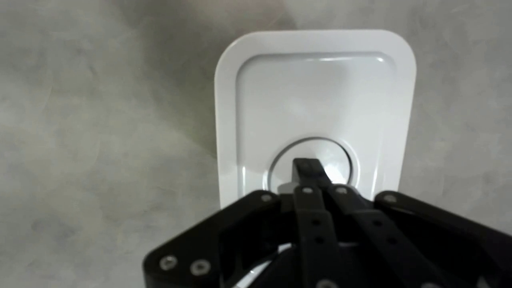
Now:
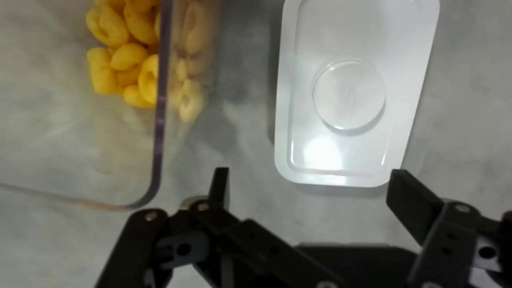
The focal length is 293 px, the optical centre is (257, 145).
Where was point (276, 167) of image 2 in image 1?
hidden
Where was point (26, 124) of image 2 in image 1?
[140, 234]
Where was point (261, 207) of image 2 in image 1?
hidden
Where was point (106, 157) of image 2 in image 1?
hidden
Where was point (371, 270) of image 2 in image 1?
on the gripper
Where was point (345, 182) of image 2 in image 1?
hidden
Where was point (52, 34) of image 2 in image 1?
[164, 164]
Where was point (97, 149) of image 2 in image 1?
hidden
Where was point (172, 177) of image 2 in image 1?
hidden
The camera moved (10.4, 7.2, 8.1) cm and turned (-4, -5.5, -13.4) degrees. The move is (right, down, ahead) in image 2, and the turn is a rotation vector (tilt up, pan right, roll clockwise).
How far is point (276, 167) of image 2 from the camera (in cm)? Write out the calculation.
Match in image 1: hidden, so can't triangulate
Depth by eye ≈ 28.3 cm
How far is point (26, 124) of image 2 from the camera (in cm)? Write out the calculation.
Match in image 1: (140, 234)
Lens distortion: small
Without the rotation = (140, 234) rotated by (4, 5.5, 13.4) degrees = (159, 185)
Disparity in x = 159 - 26 = 133 px
Pixels from centre = 159 - 257 = -98 px
Depth = (focal length · move right - pixels from centre · move ahead) / disparity = (293 · 10.4 - (-98) · 8.1) / 133 = (3047.2 - (-793.8)) / 133 = 3841 / 133 = 28.9 cm
